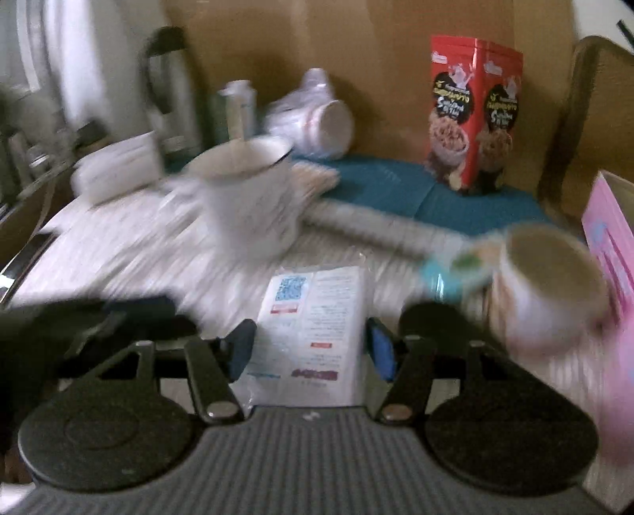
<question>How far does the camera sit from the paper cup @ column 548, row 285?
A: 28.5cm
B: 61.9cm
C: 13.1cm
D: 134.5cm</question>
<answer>C</answer>
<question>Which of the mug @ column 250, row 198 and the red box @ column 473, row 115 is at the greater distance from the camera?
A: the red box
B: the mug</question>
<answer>A</answer>
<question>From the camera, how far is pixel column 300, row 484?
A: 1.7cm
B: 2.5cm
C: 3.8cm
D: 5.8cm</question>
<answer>C</answer>
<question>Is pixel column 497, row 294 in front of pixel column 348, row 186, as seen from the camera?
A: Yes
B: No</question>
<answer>A</answer>
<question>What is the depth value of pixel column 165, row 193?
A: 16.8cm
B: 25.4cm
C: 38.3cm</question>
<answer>C</answer>
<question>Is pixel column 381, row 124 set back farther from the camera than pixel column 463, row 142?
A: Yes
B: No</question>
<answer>A</answer>
